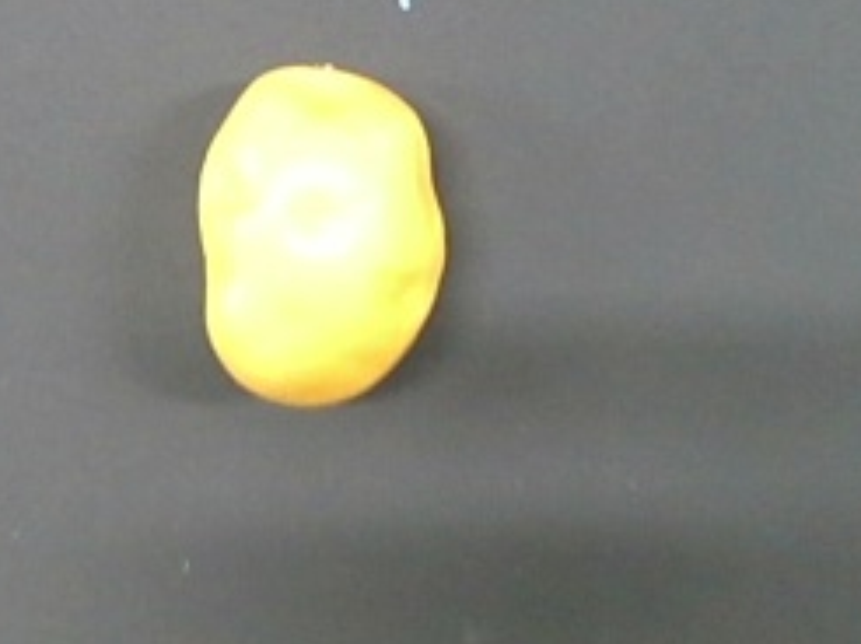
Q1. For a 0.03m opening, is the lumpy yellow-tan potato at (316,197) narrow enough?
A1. No.

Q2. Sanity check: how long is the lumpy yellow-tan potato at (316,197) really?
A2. around 0.092m

